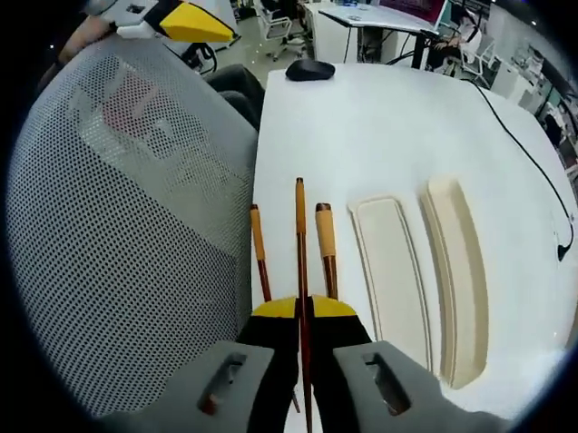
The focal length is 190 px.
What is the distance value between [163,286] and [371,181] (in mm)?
228

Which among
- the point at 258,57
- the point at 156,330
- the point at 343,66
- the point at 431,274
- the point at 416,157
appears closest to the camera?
the point at 156,330

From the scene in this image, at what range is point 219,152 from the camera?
0.201 metres

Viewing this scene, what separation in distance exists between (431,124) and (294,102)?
23.3cm

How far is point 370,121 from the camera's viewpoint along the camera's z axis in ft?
0.777

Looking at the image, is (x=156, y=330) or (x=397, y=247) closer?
(x=156, y=330)

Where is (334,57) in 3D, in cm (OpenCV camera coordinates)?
(44.0, -162.5, 142.3)

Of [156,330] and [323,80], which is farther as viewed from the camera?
[323,80]

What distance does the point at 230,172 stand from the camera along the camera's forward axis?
0.213 meters

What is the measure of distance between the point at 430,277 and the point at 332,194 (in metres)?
0.138

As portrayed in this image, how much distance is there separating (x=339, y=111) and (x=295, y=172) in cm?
13.4

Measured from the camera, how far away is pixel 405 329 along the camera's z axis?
0.132m

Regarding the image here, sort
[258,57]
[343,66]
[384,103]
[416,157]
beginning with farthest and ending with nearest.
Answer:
[258,57] > [343,66] > [384,103] > [416,157]

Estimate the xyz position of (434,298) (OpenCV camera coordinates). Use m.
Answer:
(0.141, 0.082, 0.136)

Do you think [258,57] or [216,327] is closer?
[216,327]

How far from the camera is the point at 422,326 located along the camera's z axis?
12.8cm

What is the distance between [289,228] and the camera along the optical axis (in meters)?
0.195

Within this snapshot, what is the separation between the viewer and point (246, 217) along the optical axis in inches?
8.68

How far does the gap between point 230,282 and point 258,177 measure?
0.415ft

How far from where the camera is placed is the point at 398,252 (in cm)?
16.3

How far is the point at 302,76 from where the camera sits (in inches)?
11.88

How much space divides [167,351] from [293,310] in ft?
0.381

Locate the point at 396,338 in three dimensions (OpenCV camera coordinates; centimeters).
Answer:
(9.8, 11.5, 13.1)
